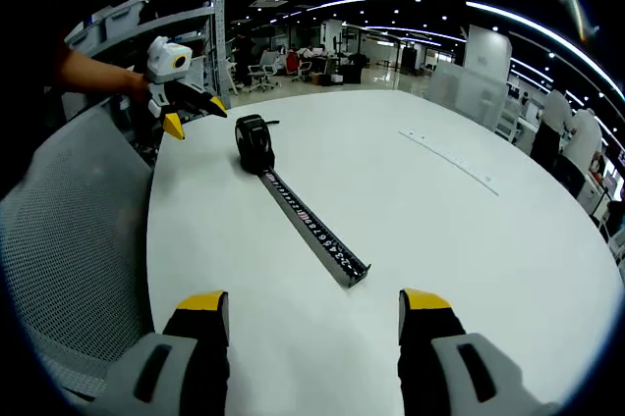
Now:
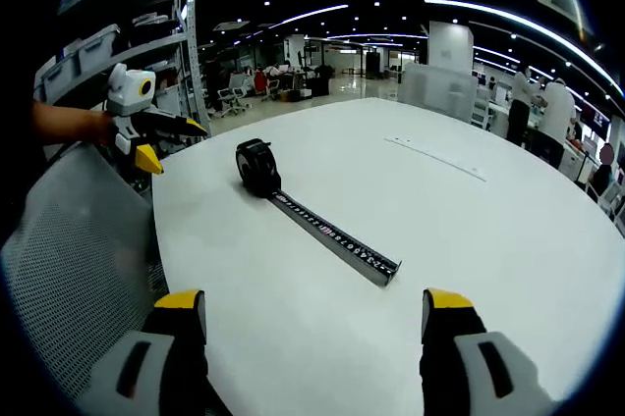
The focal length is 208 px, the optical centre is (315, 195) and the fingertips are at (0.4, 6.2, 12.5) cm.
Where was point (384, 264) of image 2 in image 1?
[352, 263]
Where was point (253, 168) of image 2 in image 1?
[246, 143]
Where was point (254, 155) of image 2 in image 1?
[248, 130]
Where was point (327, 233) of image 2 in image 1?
[304, 218]
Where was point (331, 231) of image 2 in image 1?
[308, 217]
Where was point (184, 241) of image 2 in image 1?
[171, 208]
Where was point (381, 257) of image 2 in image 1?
[351, 255]
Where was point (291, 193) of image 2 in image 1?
[281, 173]
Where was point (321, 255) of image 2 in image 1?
[294, 242]
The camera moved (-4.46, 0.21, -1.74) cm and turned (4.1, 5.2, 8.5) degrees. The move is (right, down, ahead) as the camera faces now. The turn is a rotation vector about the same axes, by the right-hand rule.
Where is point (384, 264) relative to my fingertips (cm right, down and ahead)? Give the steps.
Same point in image 1: (352, 263)
Lens distortion: small
Corrected for the turn = (352, 263) rotated by (-4.1, -5.2, -8.5) degrees = (344, 274)
Disparity in x = 344 - 384 = -40 px
Pixels from centre = 344 - 315 = 29 px
Depth = (focal length * move right - pixels from centre * move ahead) / disparity = (208 * (-4.46) - 29 * (-1.74)) / (-40) = (-927.68 - (-50.46)) / (-40) = -877.22 / (-40) = 21.9 cm
Right of the camera ≈ 7.8 cm
Down from the camera ≈ 7.8 cm
From the fingertips = (right, down, depth) - fingertips = (7.8, 7.8, 21.9) - (0.4, 6.2, 12.5) = (7.4, 1.6, 9.4) cm
Would the fingertips close on that exact spot? no
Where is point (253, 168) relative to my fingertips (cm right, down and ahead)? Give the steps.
Same point in image 1: (246, 143)
Lens distortion: small
Corrected for the turn = (246, 143) rotated by (-4.1, -5.2, -8.5) degrees = (219, 169)
Disparity in x = 219 - 253 = -34 px
Pixels from centre = 219 - 315 = -96 px
Depth = (focal length * move right - pixels from centre * move ahead) / disparity = (208 * (-4.46) - (-96) * (-1.74)) / (-34) = (-927.68 - 167.04) / (-34) = -1094.72 / (-34) = 32.2 cm
Right of the camera ≈ -10.0 cm
Down from the camera ≈ -4.4 cm
From the fingertips = (right, down, depth) - fingertips = (-10.0, -4.4, 32.2) - (0.4, 6.2, 12.5) = (-10.4, -10.6, 19.7) cm
Would the fingertips close on that exact spot? no
